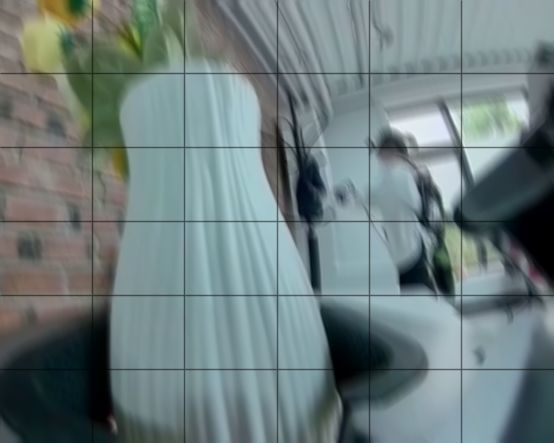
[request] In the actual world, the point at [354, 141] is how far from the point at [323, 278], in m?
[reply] 2.07
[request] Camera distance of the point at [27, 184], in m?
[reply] 0.18
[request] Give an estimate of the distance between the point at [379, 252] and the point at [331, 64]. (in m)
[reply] 2.26
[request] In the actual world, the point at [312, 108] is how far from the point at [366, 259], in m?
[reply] 1.67
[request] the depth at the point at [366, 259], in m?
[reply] 2.32
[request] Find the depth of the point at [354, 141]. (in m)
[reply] 2.67
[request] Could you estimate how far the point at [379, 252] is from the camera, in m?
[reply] 2.29
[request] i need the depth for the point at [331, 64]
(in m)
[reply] 2.22
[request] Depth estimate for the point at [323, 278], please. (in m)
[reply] 1.35
